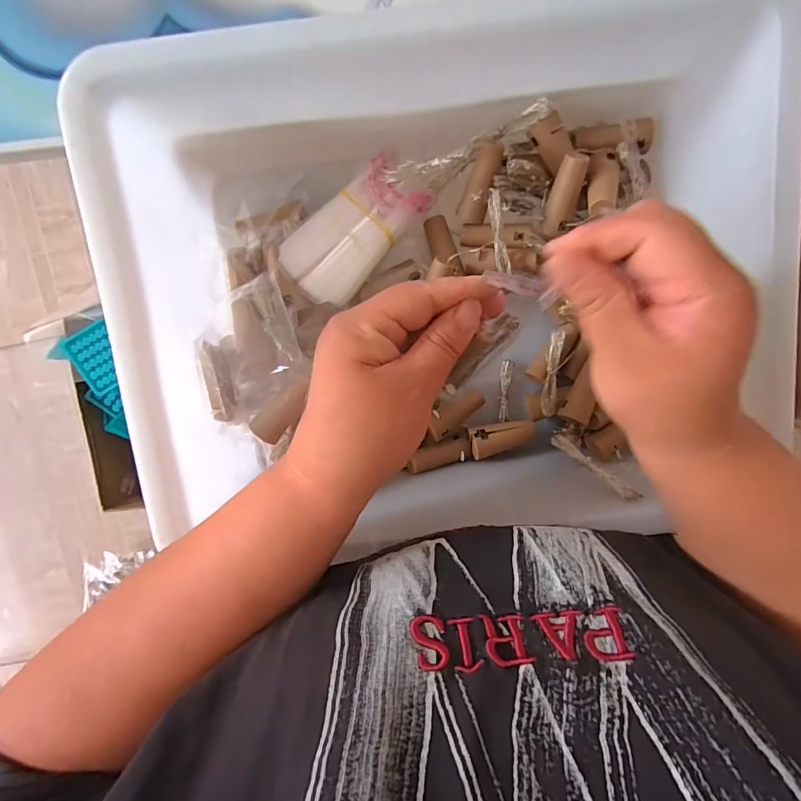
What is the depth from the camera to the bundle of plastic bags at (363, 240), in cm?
30.9
